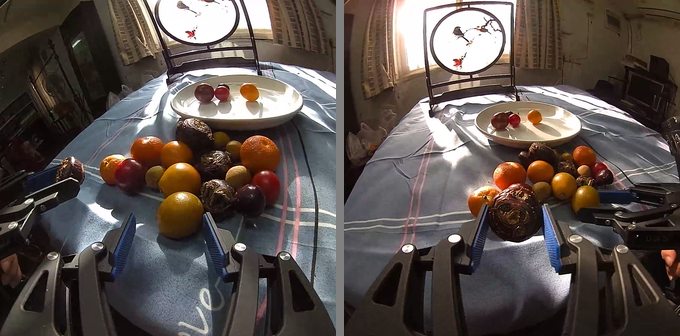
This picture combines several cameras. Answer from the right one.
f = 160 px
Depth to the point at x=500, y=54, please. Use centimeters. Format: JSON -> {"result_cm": 53.5}
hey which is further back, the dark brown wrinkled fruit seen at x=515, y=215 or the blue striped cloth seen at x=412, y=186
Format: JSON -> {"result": "blue striped cloth"}
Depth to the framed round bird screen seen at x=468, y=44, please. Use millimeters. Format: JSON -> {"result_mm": 458}
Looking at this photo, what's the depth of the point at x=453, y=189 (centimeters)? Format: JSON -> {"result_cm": 23.3}
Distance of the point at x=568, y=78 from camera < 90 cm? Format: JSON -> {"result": false}
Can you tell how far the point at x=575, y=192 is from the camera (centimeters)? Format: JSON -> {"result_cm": 19.5}
